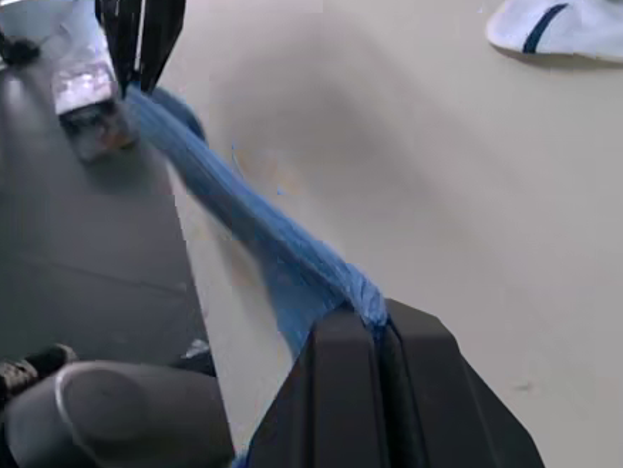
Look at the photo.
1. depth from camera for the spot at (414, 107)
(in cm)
I'd estimate 29.8cm.
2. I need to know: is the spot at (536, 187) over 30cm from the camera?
no
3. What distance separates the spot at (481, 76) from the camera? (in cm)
It's about 30.8cm away.
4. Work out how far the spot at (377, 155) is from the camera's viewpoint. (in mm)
The spot at (377, 155) sits about 277mm away.
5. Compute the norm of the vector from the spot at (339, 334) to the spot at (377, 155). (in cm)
~20.9cm
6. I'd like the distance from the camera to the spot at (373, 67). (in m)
0.332m from the camera.
